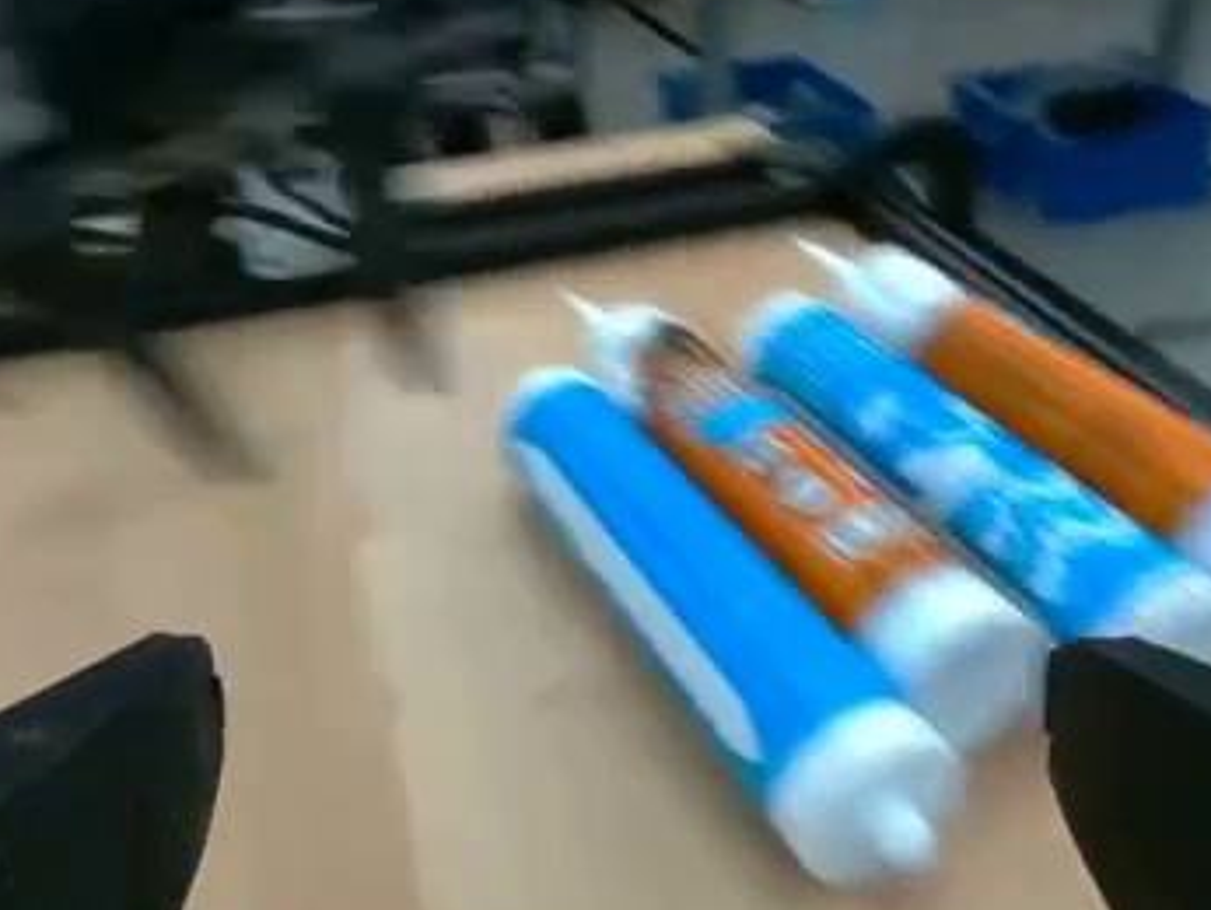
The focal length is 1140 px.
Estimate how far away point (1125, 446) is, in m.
0.370
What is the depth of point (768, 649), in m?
0.310
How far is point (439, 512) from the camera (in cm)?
44.3
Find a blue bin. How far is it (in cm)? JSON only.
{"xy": [1104, 176], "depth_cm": 242.2}
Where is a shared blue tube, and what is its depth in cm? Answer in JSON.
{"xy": [848, 771], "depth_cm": 28.3}
